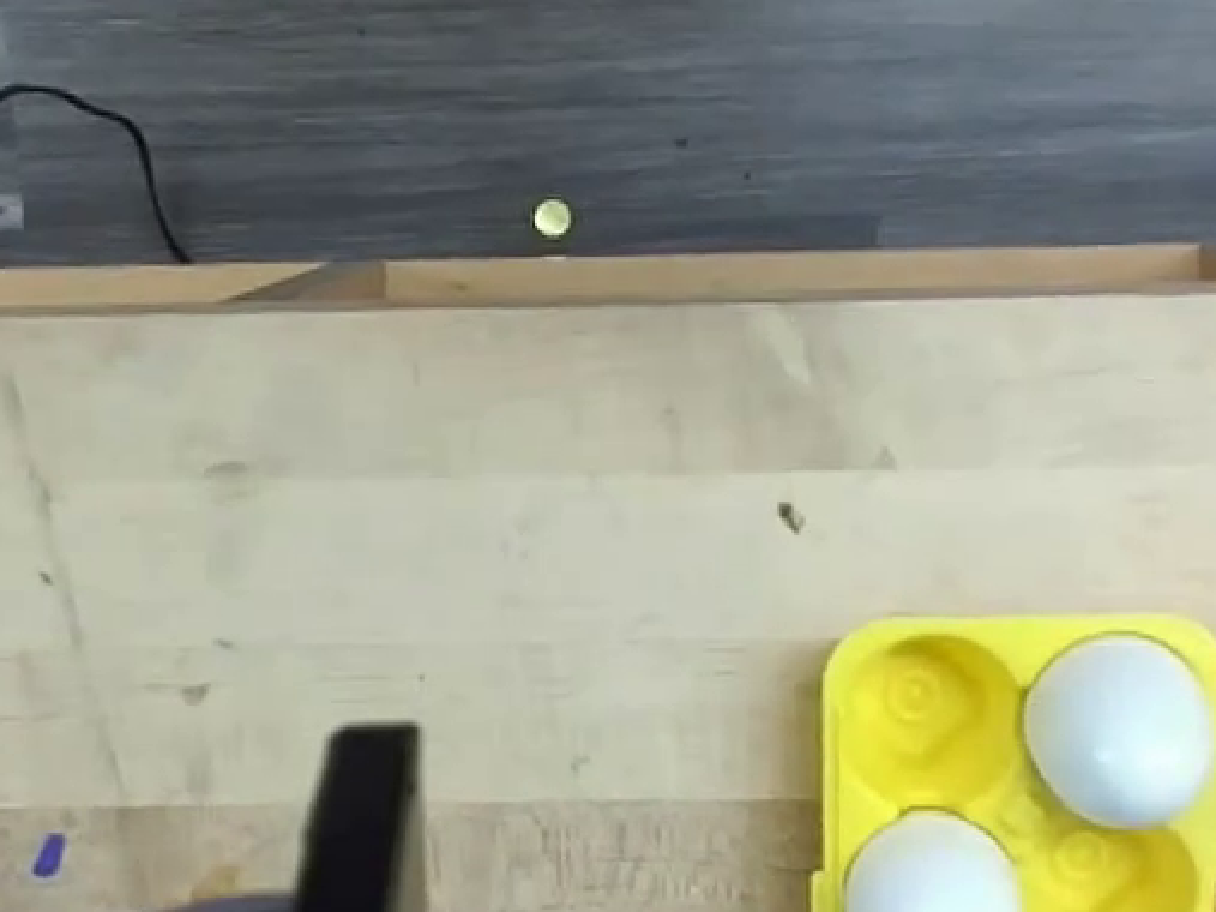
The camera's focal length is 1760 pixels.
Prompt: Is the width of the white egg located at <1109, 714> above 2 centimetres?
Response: yep

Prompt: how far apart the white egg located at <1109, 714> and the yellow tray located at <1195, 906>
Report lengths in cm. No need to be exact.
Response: 7

